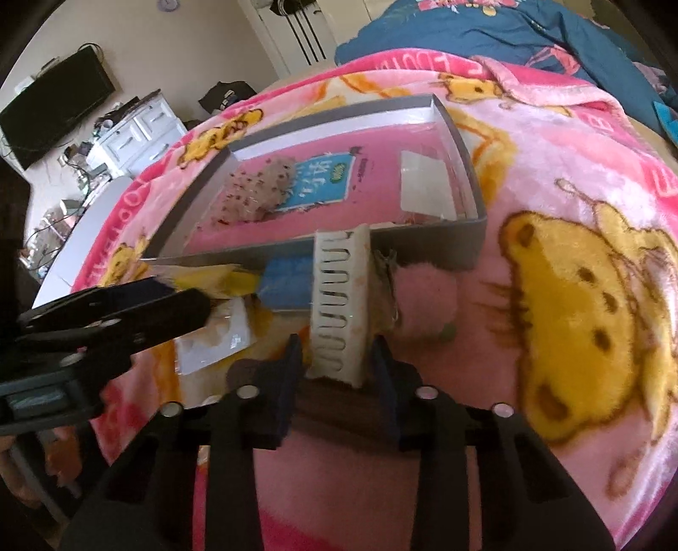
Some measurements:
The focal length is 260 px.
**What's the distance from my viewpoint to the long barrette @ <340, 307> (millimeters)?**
It's roughly 114 millimeters from the lens.

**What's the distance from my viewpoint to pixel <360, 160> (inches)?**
Looks like 9.5 inches.

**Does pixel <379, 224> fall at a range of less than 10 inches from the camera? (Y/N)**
Y

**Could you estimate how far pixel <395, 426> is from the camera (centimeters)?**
Close to 6.5 centimeters.

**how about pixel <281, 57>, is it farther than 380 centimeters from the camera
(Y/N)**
N

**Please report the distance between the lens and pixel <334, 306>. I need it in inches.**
That's 4.6 inches.

